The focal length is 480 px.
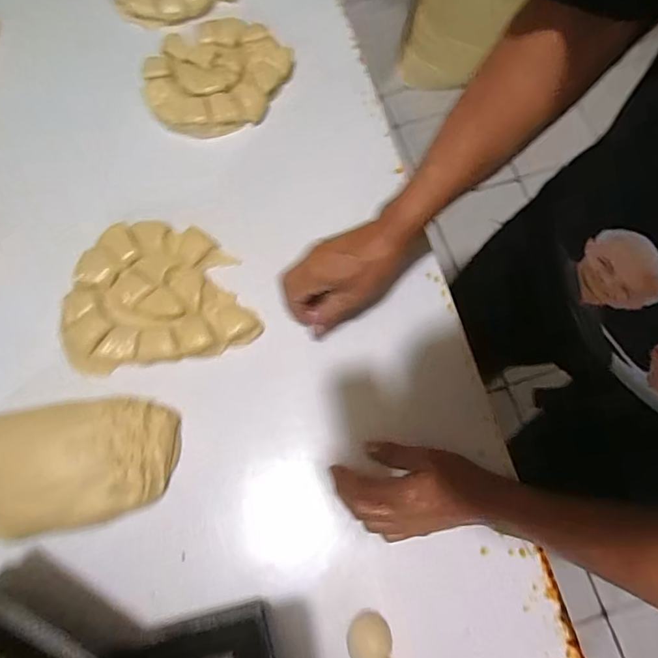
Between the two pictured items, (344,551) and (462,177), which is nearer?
(462,177)

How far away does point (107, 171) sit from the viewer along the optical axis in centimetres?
71.2

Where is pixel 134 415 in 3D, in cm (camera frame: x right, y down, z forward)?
(-20.3, 9.1, 49.2)

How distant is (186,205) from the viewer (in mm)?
738

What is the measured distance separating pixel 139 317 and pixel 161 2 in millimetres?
472

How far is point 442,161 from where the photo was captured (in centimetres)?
43.6

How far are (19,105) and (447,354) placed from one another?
69.8 cm

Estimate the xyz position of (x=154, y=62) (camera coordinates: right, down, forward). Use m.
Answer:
(-0.235, -0.357, 0.667)

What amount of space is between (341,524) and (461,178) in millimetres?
384

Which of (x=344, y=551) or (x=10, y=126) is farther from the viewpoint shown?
(x=10, y=126)

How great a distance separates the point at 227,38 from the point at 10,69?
0.331 metres

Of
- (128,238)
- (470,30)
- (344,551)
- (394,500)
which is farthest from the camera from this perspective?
(470,30)

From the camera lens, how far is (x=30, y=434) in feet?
1.575

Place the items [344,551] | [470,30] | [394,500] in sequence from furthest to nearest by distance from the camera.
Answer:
1. [470,30]
2. [344,551]
3. [394,500]

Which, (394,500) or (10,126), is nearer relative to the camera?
(394,500)

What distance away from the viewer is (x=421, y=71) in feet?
5.113

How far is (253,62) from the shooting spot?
0.669 m

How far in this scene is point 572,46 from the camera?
14.83 inches

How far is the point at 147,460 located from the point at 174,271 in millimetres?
220

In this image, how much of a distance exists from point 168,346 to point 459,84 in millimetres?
1441

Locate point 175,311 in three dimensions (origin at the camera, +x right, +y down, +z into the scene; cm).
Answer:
(-17.9, -1.8, 55.9)

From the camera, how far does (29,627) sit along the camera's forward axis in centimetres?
39.2

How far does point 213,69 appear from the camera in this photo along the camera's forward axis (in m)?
0.662
